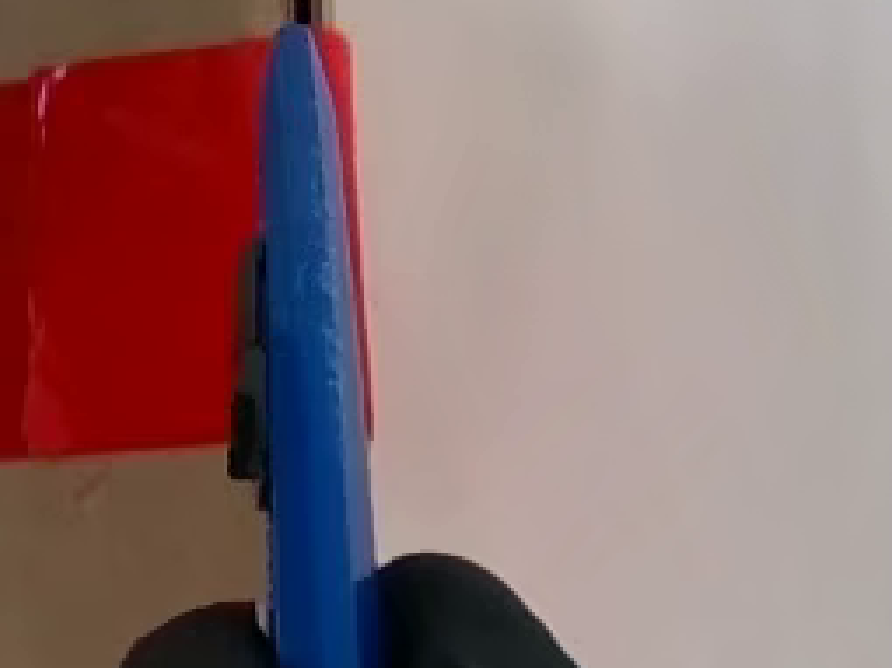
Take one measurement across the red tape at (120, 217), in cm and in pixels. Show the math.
Real span ≈ 4.1 cm
Edges: (111, 59), (134, 450)
Span in pixels = √((134 - 111)² + (450 - 59)²) = 392 px
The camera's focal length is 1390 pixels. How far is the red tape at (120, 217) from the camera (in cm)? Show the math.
Depth = focal length · real span / span in pixels = 1390 · 4.1 / 392 = 14.5 cm
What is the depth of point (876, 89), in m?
0.196
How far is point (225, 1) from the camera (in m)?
0.143
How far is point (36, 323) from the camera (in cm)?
14.1
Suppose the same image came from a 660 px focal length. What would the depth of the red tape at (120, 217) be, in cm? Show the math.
Depth = focal length · real span / span in pixels = 660 · 4.1 / 392 = 6.9 cm
